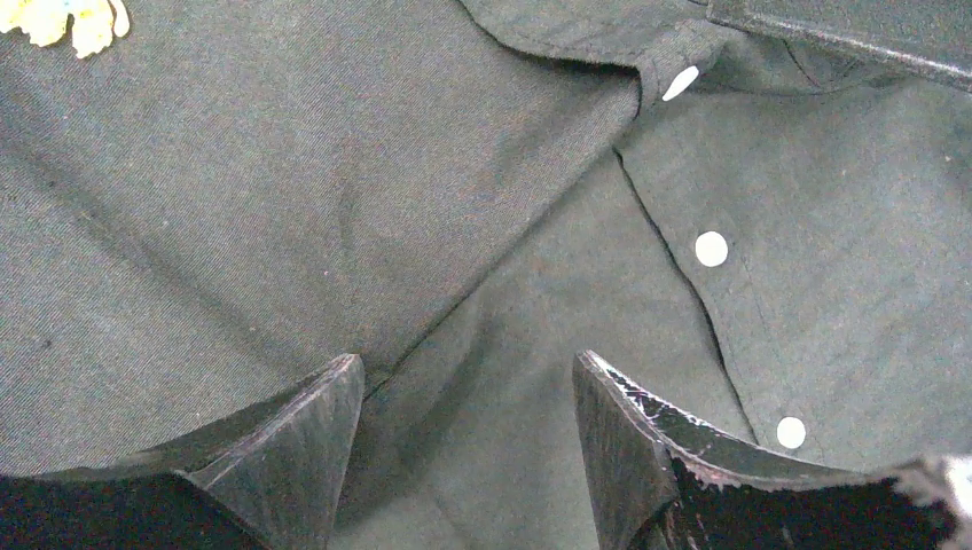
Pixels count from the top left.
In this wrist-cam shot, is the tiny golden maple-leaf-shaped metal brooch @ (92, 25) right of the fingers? No
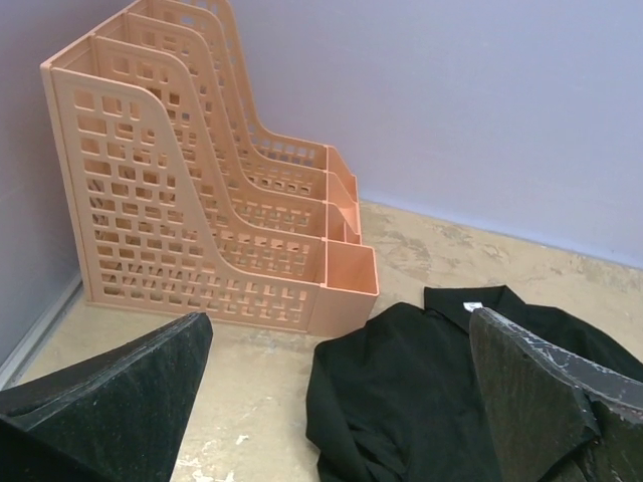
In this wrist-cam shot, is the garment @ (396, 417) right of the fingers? Yes
